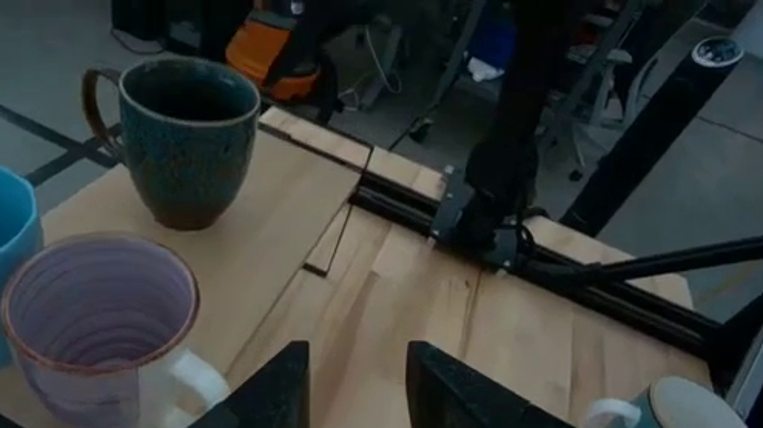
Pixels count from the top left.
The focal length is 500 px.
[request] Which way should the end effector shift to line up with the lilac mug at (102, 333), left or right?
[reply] Left
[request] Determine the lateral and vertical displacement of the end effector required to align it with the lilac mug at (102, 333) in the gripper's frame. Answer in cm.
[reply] Left 13.3 centimetres and down 6.7 centimetres
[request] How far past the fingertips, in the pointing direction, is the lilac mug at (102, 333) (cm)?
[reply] About 15.6 centimetres
